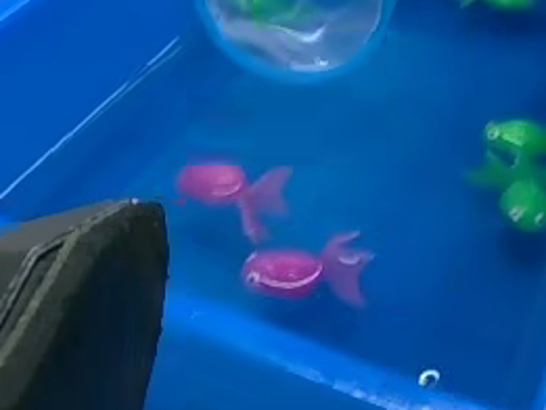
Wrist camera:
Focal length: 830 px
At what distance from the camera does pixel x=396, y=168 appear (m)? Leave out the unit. 0.287
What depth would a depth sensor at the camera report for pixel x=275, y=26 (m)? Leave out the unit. 0.302
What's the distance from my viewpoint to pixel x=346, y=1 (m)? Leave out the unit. 0.305
